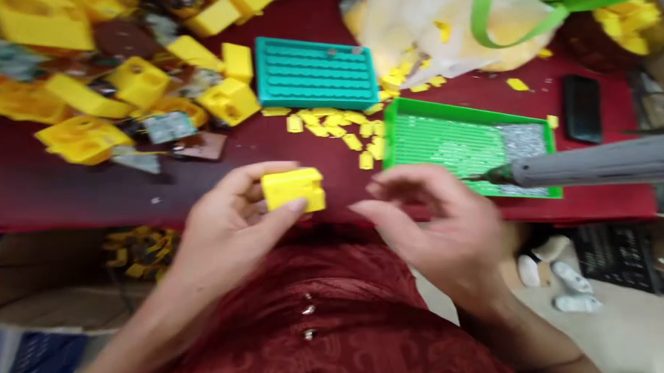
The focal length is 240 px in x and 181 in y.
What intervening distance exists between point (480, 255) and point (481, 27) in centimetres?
35.9

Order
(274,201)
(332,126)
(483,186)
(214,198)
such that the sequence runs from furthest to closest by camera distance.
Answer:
(483,186)
(332,126)
(274,201)
(214,198)

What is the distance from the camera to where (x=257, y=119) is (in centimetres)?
25.9

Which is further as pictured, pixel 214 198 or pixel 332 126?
pixel 332 126

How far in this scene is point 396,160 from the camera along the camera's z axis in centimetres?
28.3

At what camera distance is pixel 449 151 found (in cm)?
30.3

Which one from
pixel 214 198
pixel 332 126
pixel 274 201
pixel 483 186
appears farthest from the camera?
pixel 483 186

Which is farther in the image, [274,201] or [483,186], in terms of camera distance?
[483,186]

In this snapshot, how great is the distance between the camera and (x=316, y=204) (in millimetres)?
196

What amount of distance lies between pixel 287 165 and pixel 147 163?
0.423 ft

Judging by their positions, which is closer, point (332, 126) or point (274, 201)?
point (274, 201)

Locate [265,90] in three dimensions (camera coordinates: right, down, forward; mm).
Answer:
(-69, -133, 242)

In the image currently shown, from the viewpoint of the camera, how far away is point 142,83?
204 millimetres

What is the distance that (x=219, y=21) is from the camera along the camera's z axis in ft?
0.742

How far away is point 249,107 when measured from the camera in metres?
0.243

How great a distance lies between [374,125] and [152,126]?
228 millimetres

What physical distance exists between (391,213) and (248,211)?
0.385 feet

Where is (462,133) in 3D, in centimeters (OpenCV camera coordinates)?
(17.9, -9.6, 31.2)

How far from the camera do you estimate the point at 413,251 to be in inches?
5.61

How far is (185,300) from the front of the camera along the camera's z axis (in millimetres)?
149

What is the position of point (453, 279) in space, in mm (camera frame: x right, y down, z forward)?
(70, 71, 140)

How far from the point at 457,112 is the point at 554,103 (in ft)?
0.815

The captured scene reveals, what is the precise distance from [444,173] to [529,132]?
29.9 cm
